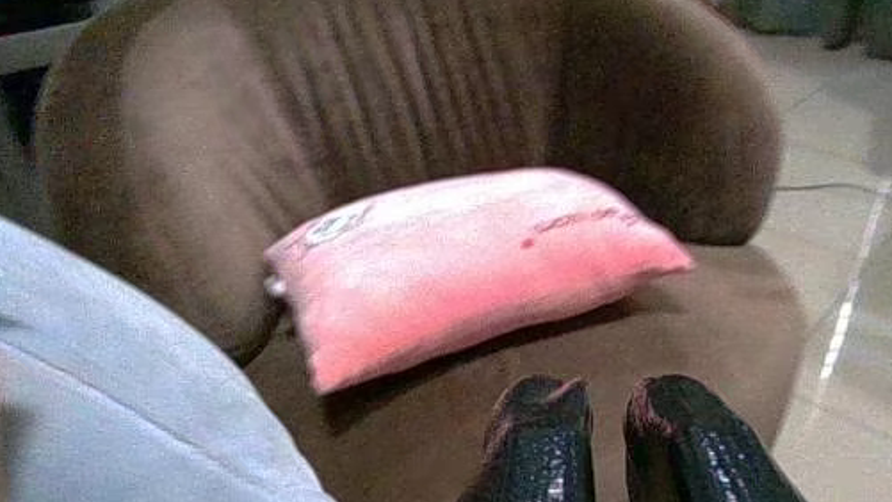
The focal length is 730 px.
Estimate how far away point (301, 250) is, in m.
0.748
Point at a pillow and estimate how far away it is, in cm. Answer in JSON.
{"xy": [412, 275], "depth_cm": 67.5}
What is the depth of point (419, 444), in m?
0.672
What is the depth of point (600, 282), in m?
0.726
